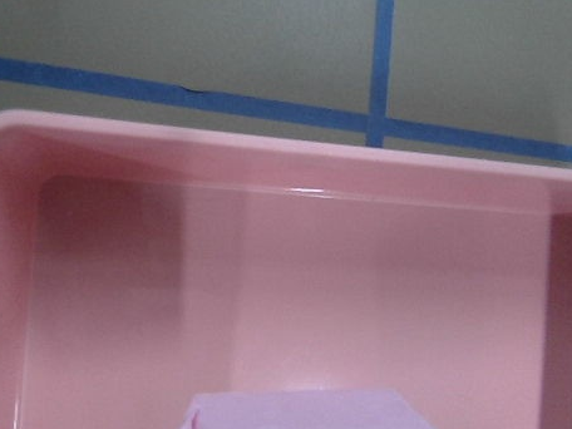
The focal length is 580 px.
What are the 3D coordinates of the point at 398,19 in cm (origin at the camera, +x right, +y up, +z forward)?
(5.6, 9.8, 29.7)

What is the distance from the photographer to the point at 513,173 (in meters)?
0.22

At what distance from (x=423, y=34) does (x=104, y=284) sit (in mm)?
199

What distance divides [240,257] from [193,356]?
5.0cm

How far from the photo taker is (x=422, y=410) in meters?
0.30

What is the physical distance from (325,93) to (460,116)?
2.97 inches

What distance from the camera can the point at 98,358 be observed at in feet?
0.83

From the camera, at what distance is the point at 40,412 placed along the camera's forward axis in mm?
247

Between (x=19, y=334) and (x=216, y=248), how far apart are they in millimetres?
90

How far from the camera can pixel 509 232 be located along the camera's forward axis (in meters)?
0.31

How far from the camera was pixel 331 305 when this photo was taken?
28.3 centimetres

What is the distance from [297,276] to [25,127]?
14.6 centimetres

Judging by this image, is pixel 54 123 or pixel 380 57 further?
pixel 380 57

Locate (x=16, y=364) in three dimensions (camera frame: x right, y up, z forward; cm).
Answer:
(-11.1, -6.2, 23.6)

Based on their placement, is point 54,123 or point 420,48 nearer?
point 54,123

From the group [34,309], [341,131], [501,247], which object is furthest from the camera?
[501,247]

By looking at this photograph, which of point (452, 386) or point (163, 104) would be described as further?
point (452, 386)

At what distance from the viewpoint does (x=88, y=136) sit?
18.3 cm

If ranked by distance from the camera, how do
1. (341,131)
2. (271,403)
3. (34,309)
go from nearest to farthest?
(271,403) → (34,309) → (341,131)

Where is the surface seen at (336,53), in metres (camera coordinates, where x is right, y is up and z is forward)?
(0.025, 0.079, 0.288)

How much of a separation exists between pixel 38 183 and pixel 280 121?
113 millimetres

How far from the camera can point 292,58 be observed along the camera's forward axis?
28.1 centimetres

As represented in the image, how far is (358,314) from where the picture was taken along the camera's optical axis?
288mm
